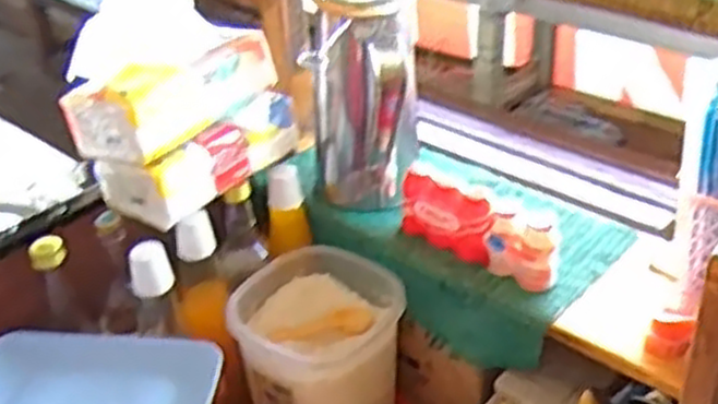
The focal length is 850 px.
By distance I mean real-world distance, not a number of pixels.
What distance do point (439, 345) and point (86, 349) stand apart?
0.368m

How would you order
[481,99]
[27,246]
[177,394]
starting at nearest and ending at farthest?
[177,394] → [27,246] → [481,99]

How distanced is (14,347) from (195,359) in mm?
189

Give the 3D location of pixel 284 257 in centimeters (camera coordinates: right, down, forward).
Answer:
(-8.5, 6.3, 98.3)

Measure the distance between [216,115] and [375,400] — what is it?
35.5 cm

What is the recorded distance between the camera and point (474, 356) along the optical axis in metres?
0.892

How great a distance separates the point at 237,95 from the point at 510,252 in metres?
0.326

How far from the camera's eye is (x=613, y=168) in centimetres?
225.8

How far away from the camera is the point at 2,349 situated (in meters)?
0.870

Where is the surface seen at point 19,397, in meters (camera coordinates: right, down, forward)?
(-0.318, 0.183, 0.823)

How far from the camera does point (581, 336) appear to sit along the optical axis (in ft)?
2.643

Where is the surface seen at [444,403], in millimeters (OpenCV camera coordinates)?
(98, 227, 964)

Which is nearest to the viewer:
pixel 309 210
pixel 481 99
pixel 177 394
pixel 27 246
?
pixel 177 394

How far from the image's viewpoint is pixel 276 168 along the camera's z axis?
3.249ft

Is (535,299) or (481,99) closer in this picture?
(535,299)

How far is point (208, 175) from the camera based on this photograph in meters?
0.873

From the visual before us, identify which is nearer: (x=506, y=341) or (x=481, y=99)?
(x=506, y=341)

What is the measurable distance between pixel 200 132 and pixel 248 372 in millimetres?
262

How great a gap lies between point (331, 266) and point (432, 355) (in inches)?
6.20

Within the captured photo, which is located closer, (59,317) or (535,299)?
(535,299)

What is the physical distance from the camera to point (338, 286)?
986 mm

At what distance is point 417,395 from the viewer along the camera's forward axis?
0.992 meters

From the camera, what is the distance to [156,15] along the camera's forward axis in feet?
2.880
